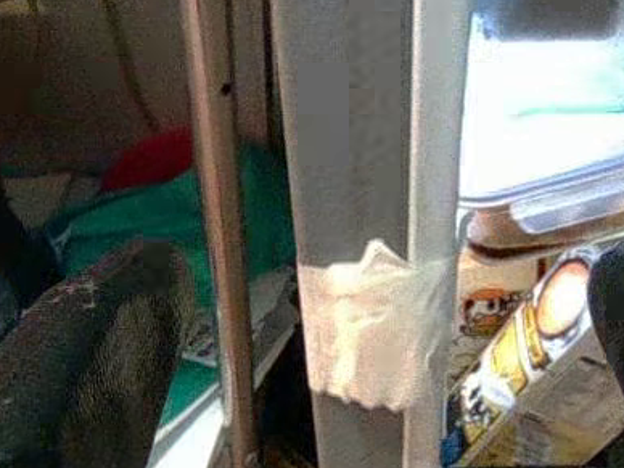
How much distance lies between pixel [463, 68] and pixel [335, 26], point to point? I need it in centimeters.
2.6 centimeters
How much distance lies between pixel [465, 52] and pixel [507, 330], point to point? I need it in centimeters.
32.0 centimeters
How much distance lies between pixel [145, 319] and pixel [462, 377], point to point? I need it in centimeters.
40.1 centimeters
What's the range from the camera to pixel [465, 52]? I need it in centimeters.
11.8 centimeters
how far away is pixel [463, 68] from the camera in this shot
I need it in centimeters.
12.0 centimeters
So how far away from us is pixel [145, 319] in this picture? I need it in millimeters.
84 millimeters
